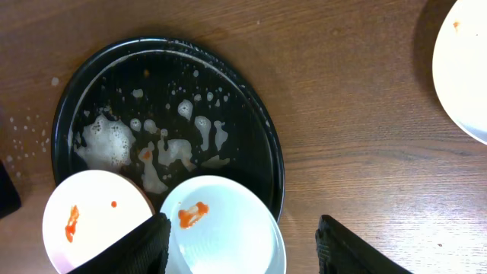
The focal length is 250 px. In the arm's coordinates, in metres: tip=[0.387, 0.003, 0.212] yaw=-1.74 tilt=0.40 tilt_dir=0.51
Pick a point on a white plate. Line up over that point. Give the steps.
White plate: at (230, 243)
Where the gripper would land: (287, 145)
Gap right in the picture ≈ -0.071 m
Gap up in the picture ≈ -0.137 m
Picture right, in the arm's axes = (cos(yaw), sin(yaw)) = (cos(-1.74), sin(-1.74)) = (-0.168, -0.986)
Picture up, in the arm's axes = (-sin(yaw), cos(yaw)) = (0.986, -0.168)
Move = gap right × picture right + gap up × picture up = -0.071 × (-0.168, -0.986) + (-0.137) × (0.986, -0.168) = (-0.123, 0.093) m
New position = tip + move = (0.387, 0.003) + (-0.123, 0.093) = (0.264, 0.096) m
Length of the move = √((-0.123)² + 0.093²) = 0.154 m
Lined up already (within 0.02 m)? 0.154 ≥ 0.02, so no
